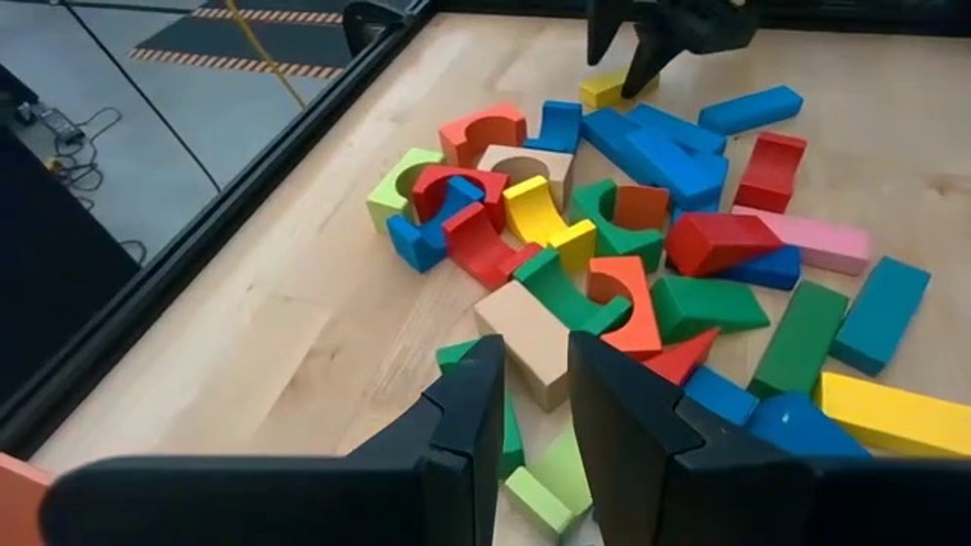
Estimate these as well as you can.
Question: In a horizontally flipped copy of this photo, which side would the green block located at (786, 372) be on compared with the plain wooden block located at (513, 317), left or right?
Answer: left

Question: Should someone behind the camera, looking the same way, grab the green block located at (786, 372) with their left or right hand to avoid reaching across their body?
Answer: right

